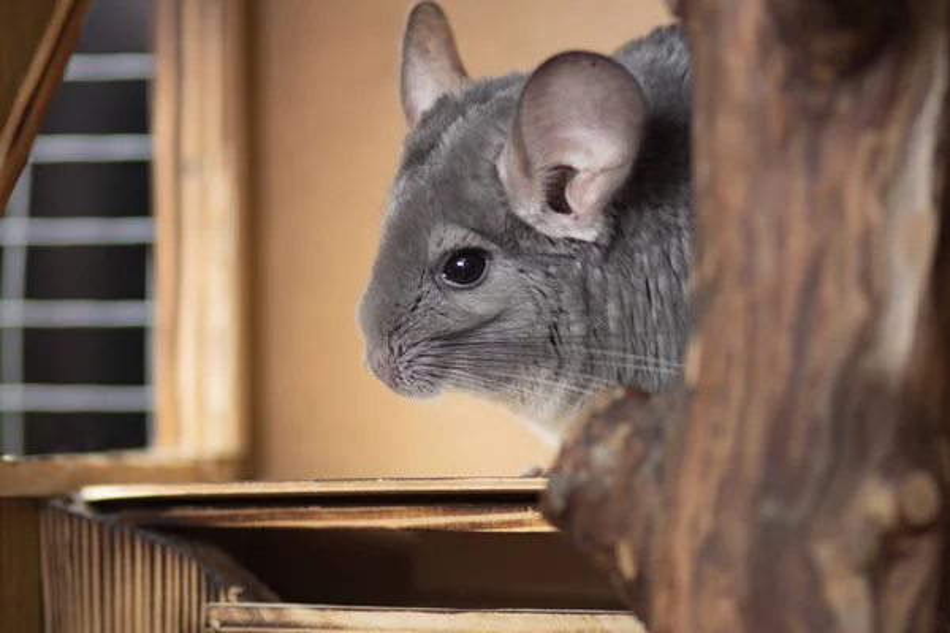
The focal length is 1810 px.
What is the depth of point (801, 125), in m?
0.366
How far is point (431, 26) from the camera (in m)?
0.619
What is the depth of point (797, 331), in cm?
36.7
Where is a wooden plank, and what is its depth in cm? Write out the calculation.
Pixel: (320, 489)
Edge pixels: (79, 492), (545, 483)
Apparent size = √((545 - 79)² + (492 - 483)²) = 466 px
Physical size ≈ 13.6 cm
Depth = focal length · physical size / apparent size = 1810 · 13.6 / 466 = 52.8 cm
